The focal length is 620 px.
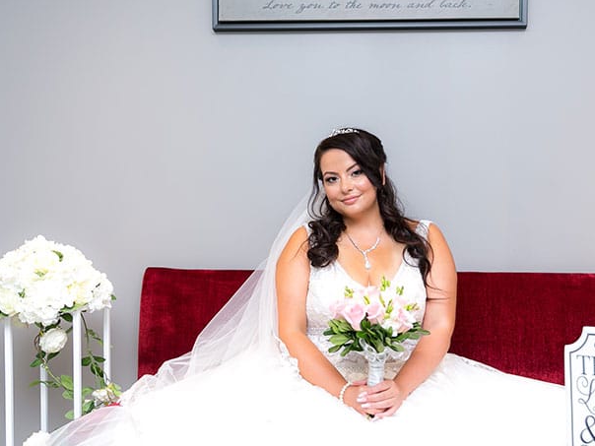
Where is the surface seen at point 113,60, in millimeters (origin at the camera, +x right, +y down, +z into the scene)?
(-773, -685, 2772)

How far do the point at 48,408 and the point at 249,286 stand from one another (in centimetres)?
115

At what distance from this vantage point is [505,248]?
2546 mm

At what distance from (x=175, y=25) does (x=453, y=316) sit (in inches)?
66.0

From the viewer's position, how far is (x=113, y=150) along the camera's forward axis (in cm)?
277

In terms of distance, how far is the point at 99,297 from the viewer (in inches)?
90.0

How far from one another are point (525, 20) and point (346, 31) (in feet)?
2.40

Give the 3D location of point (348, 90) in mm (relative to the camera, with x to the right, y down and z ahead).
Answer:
(216, -555, 2648)

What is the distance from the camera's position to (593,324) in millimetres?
2296

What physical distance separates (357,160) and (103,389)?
3.83 ft

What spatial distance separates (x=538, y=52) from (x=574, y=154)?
44 centimetres

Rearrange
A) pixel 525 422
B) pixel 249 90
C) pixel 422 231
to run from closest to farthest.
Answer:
pixel 525 422
pixel 422 231
pixel 249 90

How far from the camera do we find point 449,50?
2584mm

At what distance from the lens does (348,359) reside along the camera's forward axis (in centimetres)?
210

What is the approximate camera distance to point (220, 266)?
8.87 ft

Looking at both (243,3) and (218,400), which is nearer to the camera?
(218,400)

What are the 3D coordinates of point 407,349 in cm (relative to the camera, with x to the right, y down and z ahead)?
(39, 44, 214)

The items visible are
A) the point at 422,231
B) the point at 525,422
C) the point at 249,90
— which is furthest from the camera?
the point at 249,90

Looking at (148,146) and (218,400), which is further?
(148,146)

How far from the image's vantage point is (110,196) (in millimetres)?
2769

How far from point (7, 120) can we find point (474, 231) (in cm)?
205

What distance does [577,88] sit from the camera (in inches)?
99.2

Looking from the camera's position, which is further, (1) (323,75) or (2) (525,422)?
(1) (323,75)
